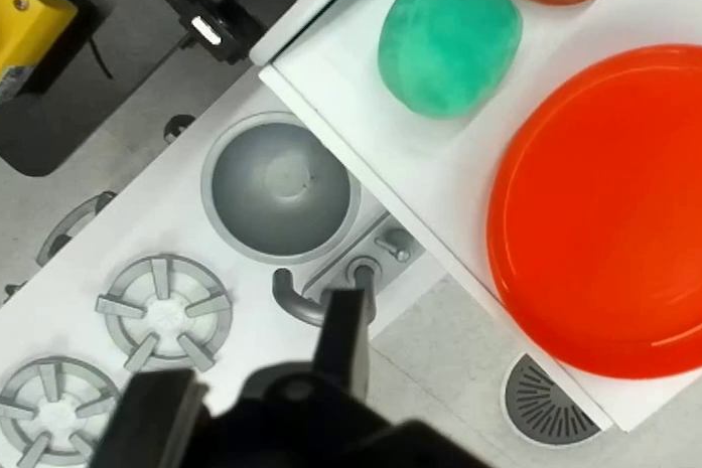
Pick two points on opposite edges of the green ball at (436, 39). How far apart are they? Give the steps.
Actual span: about 5.8 cm
Edge pixels: (388, 15), (505, 73)
Span in pixels = sqrt((505 - 388)^2 + (73 - 15)^2) = 131 px
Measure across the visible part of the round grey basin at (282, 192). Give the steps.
Actual span: about 16.4 cm
Edge pixels: (220, 136), (330, 250)
Span in pixels = sqrt((330 - 220)^2 + (250 - 136)^2) = 158 px
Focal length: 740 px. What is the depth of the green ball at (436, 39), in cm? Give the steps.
Distance = focal length * actual span / span in pixels = 740 * 5.8 / 131 = 32.8 cm
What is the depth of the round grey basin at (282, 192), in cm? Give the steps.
Distance = focal length * actual span / span in pixels = 740 * 16.4 / 158 = 76.8 cm
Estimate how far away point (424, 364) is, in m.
1.381
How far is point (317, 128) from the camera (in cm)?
37.9
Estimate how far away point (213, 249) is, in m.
0.792
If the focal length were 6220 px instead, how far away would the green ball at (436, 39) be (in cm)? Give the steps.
Distance = focal length * actual span / span in pixels = 6220 * 5.8 / 131 = 275.4 cm
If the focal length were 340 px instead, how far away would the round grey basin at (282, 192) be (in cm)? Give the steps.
Distance = focal length * actual span / span in pixels = 340 * 16.4 / 158 = 35.3 cm
